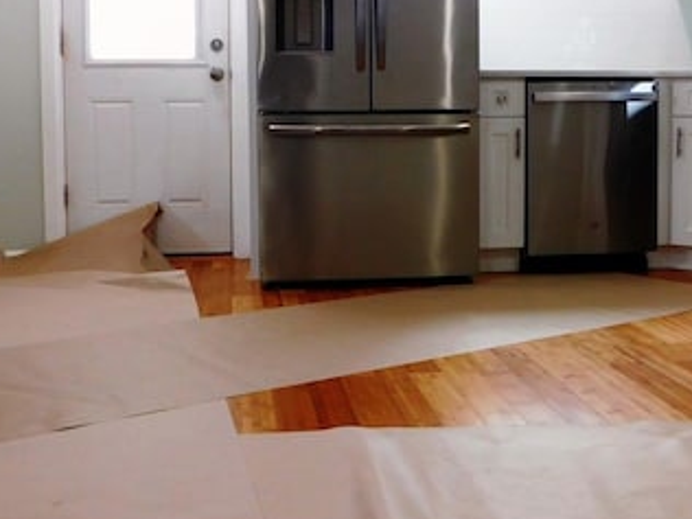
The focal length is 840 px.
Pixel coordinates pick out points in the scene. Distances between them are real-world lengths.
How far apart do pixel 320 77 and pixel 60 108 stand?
1414 mm

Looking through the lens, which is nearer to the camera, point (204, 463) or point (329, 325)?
point (204, 463)

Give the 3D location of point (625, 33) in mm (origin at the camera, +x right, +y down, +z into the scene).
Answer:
(1385, -1121, 4061)

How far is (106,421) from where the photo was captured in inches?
76.3

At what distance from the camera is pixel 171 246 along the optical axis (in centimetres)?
410

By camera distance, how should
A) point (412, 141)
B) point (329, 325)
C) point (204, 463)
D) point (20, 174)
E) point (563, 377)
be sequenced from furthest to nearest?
point (20, 174) → point (412, 141) → point (329, 325) → point (563, 377) → point (204, 463)

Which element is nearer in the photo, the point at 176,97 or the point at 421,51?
the point at 421,51

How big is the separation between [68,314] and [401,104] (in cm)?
148

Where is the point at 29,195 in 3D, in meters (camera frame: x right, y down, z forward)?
(-1.50, -0.31, 3.96)

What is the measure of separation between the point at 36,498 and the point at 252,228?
2.14m

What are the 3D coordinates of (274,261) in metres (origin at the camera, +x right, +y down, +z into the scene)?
(-0.28, 0.00, 3.37)

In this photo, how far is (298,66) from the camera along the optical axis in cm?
324

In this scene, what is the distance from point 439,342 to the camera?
2595 mm

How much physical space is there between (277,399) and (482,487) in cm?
66

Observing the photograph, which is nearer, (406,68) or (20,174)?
(406,68)

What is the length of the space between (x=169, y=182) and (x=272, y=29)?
1140 mm

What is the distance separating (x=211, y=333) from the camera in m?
2.69

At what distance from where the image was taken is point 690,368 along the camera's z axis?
2304 millimetres

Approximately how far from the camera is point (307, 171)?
332 centimetres

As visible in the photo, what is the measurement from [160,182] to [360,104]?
124 cm

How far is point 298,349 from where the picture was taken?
2518 millimetres

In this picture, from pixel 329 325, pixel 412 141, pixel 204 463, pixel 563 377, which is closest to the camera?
pixel 204 463

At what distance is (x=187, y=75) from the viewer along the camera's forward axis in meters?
3.96
